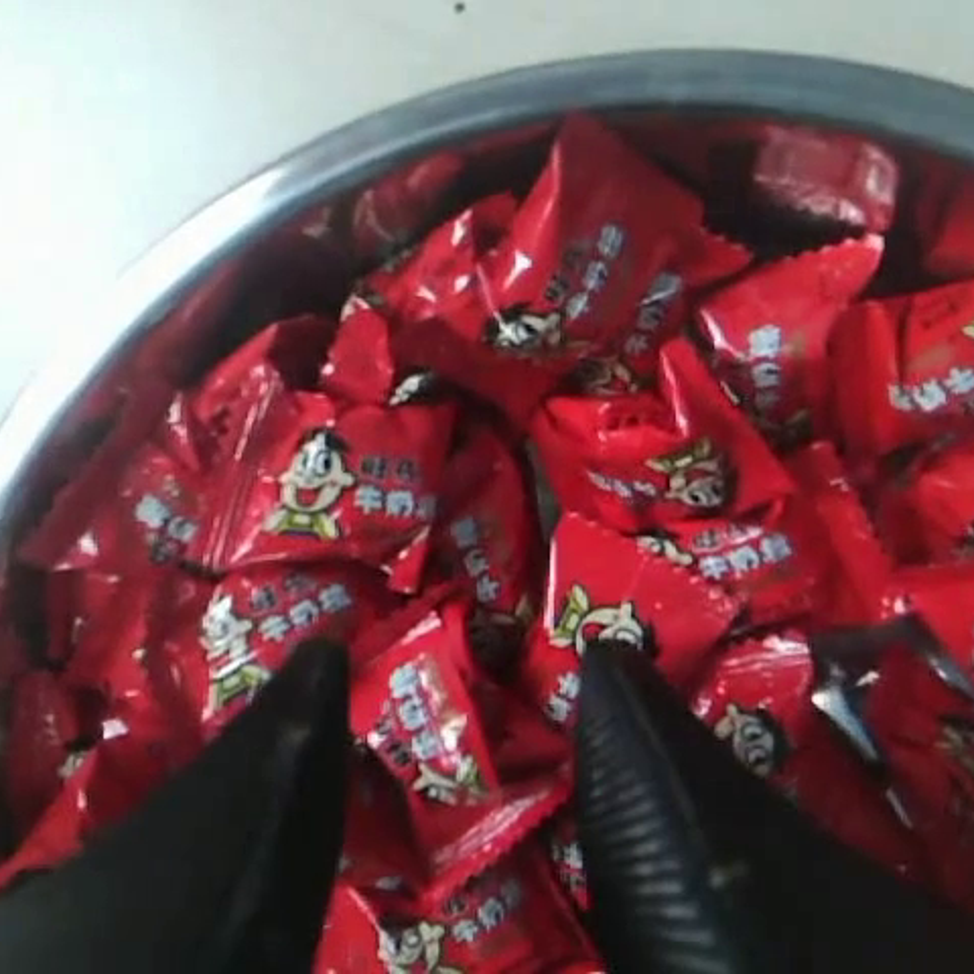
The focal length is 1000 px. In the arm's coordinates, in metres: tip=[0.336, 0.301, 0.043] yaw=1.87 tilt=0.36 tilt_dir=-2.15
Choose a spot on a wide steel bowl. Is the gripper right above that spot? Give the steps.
Wide steel bowl: pixel (232, 264)
Spot straight below the gripper: (522, 622)
Gap right in the picture ≈ -0.046 m
Gap up in the picture ≈ 0.056 m
Picture right, in the arm's axes = (cos(yaw), sin(yaw)) = (cos(1.87), sin(1.87)) = (-0.295, 0.956)
Picture up, in the arm's axes = (-sin(yaw), cos(yaw)) = (-0.956, -0.295)
Move = gap right × picture right + gap up × picture up = -0.046 × (-0.295, 0.956) + 0.056 × (-0.956, -0.295) = (-0.040, -0.060) m
New position = tip + move = (0.336, 0.301) + (-0.040, -0.060) = (0.296, 0.241) m
Distance to move = √((-0.040)² + (-0.060)²) = 0.072 m
Lined up (within 0.02 m)? 0.072 ≥ 0.02, so no
